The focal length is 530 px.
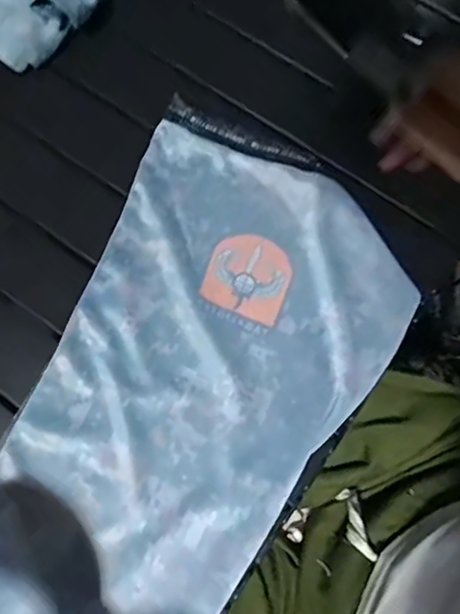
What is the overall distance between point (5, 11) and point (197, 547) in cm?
40.9

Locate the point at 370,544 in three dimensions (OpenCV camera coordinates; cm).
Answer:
(9.5, 16.9, 38.1)

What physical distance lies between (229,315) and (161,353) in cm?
5.6

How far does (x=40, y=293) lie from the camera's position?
1.222 ft

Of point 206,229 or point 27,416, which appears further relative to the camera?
point 206,229

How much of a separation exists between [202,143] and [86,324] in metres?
0.167

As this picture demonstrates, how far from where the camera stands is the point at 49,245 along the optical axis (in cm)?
38.7

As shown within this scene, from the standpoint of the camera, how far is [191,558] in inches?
13.00

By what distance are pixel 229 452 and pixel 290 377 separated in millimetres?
68

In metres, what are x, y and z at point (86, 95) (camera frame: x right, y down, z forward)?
(-0.119, -0.168, 0.427)

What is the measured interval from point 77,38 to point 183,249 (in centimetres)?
20.4

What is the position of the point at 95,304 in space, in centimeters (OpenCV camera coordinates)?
(-9.8, -0.1, 36.9)

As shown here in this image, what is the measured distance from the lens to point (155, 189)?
1.330 ft

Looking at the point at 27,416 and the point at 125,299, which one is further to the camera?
the point at 125,299

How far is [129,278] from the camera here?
0.382m

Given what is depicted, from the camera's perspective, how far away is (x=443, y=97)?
0.346m

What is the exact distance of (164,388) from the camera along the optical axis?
0.365m

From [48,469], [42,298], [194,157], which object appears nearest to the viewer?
[48,469]

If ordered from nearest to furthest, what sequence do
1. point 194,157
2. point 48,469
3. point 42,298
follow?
point 48,469 < point 42,298 < point 194,157

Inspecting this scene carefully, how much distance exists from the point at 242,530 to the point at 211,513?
22mm

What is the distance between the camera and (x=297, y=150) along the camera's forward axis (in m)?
0.429

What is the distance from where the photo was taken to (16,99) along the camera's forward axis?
41.7cm
